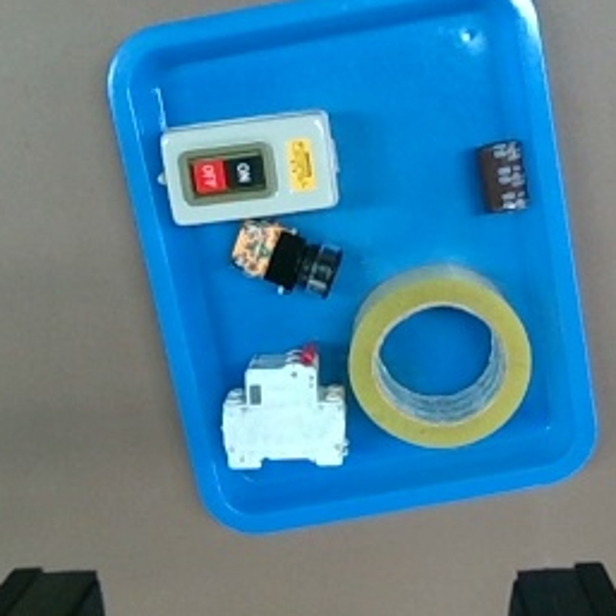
Question: Which side should I shove the tape from, left or right, so it slides out of the frame across the more distant side edge?
A. right
B. left
Answer: A

Question: In a largest-first ranking, would it be wrong to place the blue tray at (x=425, y=65) behind the tape?
A. no
B. yes
Answer: B

Question: Dragging the tape to the left in the image: away from the centre or toward the centre?
A. toward the centre
B. away from the centre
Answer: A

Question: If a gripper carried one of them right in front of its camera, which would leave less of the scene visible, the tape or the blue tray at (x=425, y=65)?
A. the tape
B. the blue tray
Answer: B

